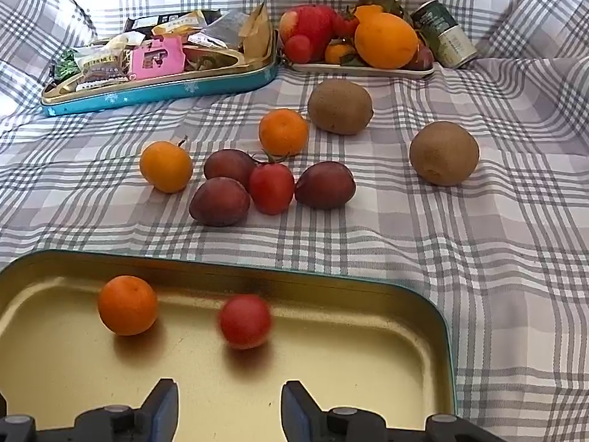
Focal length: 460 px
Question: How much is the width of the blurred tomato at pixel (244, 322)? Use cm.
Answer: 3.2 centimetres

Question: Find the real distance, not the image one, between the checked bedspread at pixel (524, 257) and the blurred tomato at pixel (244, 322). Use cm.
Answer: 20.2 centimetres

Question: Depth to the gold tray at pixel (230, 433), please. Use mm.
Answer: 246 millimetres

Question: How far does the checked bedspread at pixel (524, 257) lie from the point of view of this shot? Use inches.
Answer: 10.7 inches

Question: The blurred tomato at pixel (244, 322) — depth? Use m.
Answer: 0.262 metres

